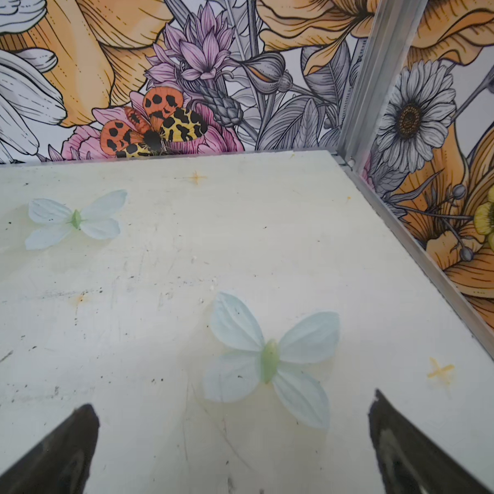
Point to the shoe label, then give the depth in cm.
I'd need a view that shows the shoe label, and this one doesn't.
